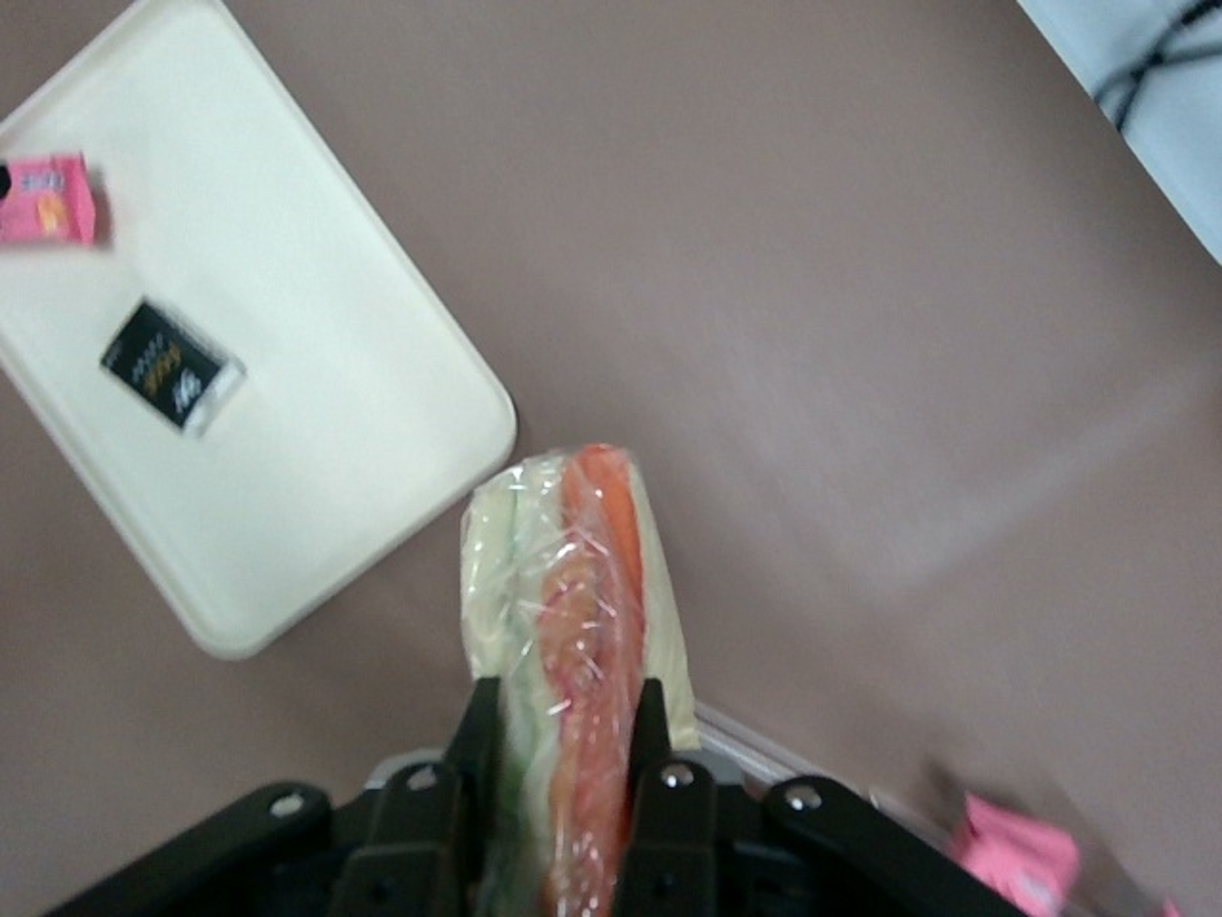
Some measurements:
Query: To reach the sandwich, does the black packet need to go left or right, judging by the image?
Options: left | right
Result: right
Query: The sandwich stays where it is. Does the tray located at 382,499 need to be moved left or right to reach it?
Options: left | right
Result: right
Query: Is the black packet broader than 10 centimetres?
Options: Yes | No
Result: No
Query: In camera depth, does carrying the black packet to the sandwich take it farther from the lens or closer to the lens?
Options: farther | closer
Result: closer
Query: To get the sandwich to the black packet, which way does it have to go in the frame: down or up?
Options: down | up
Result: up
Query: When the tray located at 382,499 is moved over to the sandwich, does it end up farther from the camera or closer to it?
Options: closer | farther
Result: closer
